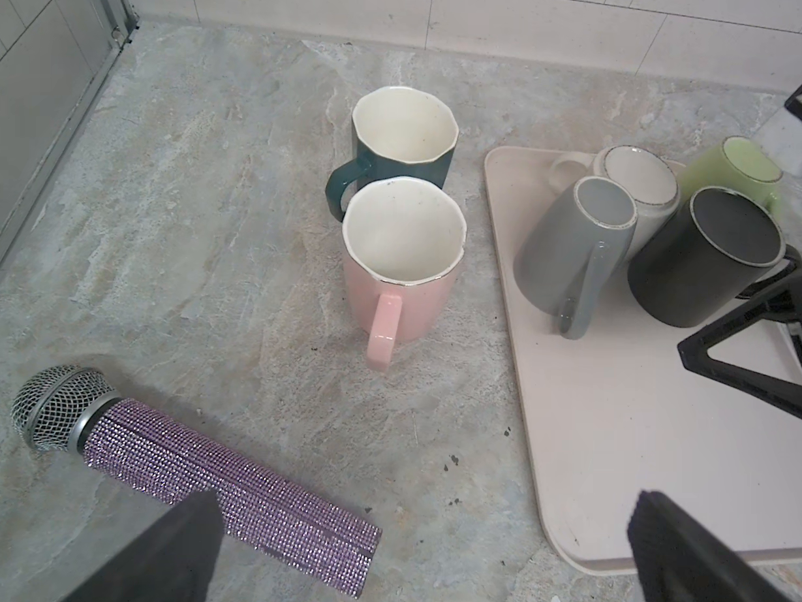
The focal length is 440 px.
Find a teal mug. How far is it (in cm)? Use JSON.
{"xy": [405, 131], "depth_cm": 37.2}
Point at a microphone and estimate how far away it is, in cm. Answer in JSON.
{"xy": [70, 414], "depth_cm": 26.1}
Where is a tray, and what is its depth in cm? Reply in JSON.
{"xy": [632, 425], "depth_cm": 35.4}
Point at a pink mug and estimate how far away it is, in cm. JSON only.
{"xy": [405, 221], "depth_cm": 32.8}
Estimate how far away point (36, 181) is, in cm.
43.4
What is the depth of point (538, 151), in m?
0.503
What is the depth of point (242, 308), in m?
0.361
